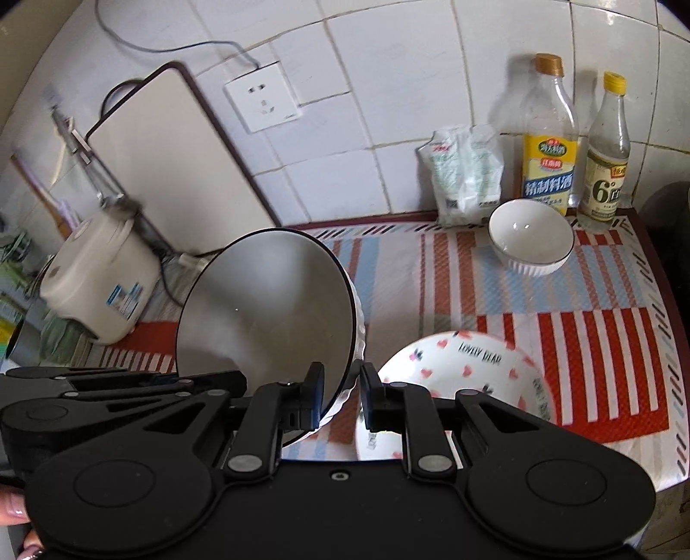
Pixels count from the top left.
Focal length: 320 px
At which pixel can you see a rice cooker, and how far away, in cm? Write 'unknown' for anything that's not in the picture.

(99, 280), 49.5 centimeters

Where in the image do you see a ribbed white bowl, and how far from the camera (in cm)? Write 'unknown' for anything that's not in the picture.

(530, 241), 37.6 centimeters

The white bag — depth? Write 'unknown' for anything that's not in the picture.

39.6 centimeters.

